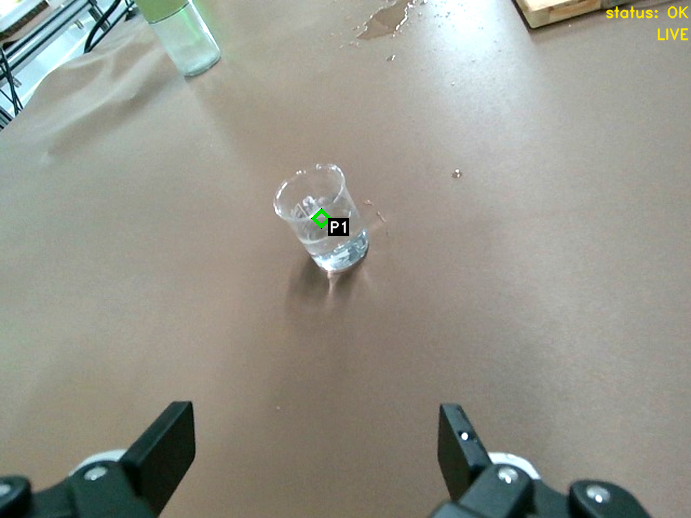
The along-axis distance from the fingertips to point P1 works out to 12.0 cm.
